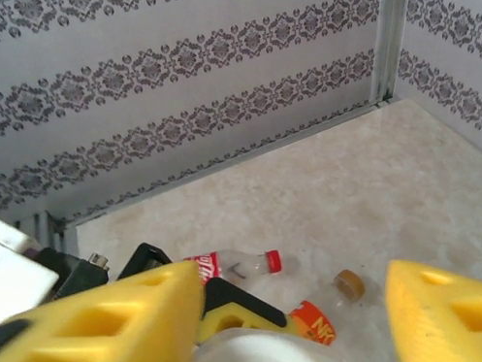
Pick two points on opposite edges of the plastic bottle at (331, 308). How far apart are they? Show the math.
Real span ≈ 5.2 cm
Edge pixels: (316, 291), (344, 322)
Span in the image = √((344 − 316)² + (322 − 291)²) = 42 px
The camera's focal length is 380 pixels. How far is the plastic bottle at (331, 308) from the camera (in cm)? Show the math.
Depth = focal length × real span / span in the image = 380 × 5.2 / 42 = 47.0 cm
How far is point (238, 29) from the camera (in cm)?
64.4
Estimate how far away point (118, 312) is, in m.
0.071
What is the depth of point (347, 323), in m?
0.491
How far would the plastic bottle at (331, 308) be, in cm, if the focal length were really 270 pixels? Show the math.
Depth = focal length × real span / span in the image = 270 × 5.2 / 42 = 33.4 cm
